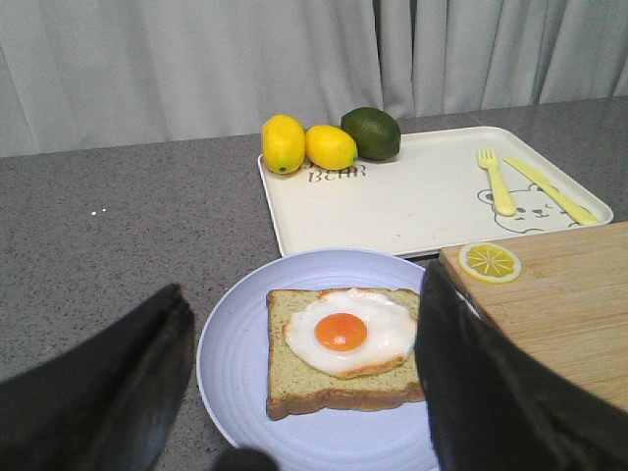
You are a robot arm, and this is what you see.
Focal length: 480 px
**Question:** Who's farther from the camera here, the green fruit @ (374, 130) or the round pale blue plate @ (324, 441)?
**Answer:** The green fruit

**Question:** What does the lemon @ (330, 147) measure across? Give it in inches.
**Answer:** 2.7 in

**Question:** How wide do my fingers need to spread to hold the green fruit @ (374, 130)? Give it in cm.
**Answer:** 5.9 cm

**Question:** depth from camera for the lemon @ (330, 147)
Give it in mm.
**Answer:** 622 mm

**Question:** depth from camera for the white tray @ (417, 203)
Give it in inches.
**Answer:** 23.0 in

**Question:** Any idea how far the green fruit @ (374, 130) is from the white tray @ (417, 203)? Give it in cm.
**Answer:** 12.1 cm

